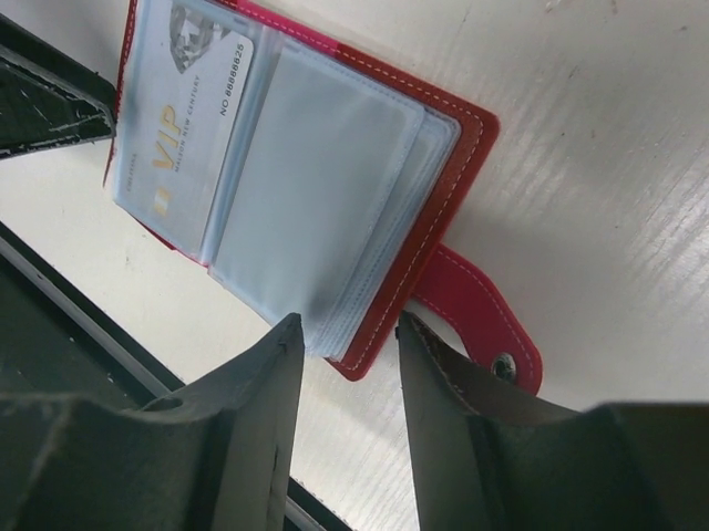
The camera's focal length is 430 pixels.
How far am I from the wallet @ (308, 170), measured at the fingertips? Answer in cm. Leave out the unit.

5.3

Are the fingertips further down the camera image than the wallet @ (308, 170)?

yes

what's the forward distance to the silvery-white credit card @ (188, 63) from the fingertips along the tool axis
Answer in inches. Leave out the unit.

3.2

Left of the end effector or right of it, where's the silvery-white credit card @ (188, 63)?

left

